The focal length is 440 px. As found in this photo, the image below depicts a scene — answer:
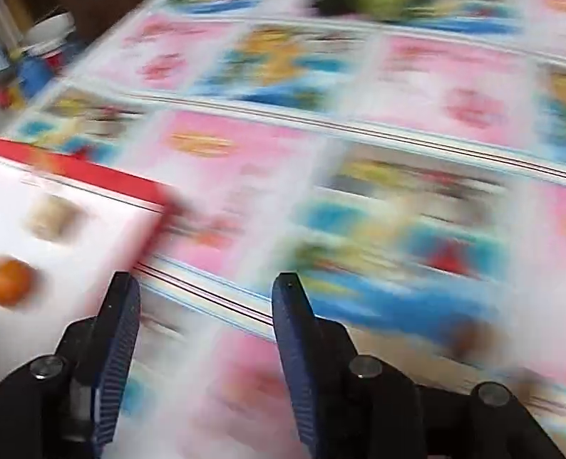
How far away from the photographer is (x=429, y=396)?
81 millimetres

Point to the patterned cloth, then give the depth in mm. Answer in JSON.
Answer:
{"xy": [460, 117], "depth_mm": 290}

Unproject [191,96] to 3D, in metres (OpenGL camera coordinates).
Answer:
(-0.076, 0.112, -0.353)

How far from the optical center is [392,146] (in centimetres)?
28.4

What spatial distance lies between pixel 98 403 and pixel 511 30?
43.2 cm

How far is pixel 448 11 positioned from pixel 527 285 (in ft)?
0.980

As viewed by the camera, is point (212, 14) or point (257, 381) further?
point (212, 14)

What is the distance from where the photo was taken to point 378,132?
0.293 meters

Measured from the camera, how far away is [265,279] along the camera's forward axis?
23.9 centimetres

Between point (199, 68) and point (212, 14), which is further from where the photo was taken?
point (212, 14)

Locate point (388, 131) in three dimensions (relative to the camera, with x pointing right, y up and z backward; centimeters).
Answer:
(7.4, 6.5, -29.2)

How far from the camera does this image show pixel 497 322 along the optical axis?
20.2 cm

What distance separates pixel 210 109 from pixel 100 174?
10.9 cm

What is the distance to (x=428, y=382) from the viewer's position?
0.192m

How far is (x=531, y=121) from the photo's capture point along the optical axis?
0.276 m

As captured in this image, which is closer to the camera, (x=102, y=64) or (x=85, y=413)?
(x=85, y=413)

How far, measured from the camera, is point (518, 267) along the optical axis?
0.217 meters

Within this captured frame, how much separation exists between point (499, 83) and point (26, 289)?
36.7 centimetres
